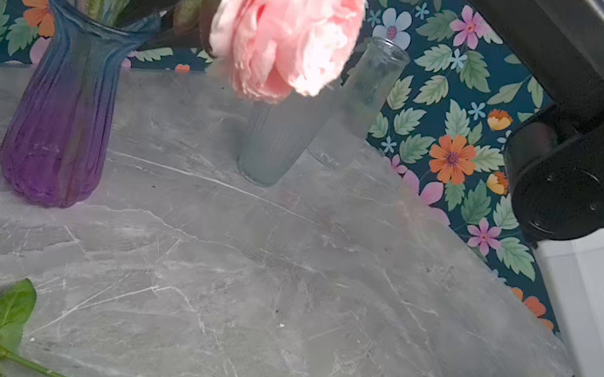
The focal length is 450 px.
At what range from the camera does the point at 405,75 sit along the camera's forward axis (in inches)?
36.96

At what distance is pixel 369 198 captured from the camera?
0.79 m

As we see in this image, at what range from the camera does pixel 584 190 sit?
332mm

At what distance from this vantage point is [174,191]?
1.861 ft

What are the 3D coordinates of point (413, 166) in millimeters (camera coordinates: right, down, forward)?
(217, -41, 949)

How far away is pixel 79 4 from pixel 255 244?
1.070 ft

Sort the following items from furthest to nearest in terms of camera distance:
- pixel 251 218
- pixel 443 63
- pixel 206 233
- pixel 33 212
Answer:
pixel 443 63 > pixel 251 218 > pixel 206 233 > pixel 33 212

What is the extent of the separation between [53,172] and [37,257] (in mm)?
81

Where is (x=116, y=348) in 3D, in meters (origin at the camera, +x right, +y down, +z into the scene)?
(-0.172, 0.138, 0.388)

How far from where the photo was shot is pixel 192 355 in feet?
1.38

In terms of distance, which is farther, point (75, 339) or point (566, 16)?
point (75, 339)

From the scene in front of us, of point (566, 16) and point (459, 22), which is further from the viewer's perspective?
point (459, 22)

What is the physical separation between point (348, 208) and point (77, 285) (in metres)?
0.43

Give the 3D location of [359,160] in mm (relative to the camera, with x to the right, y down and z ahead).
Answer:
(99, -48, 863)

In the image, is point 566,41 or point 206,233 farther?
point 206,233

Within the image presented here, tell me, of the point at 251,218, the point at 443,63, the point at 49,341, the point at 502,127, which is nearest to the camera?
the point at 49,341

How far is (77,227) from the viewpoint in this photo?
455 millimetres

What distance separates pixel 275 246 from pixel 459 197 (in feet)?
1.48

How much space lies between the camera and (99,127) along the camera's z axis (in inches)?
16.94

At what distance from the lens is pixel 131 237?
0.48m

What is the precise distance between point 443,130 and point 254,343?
59.5cm

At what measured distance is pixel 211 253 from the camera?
523 mm

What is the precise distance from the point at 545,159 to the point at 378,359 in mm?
300
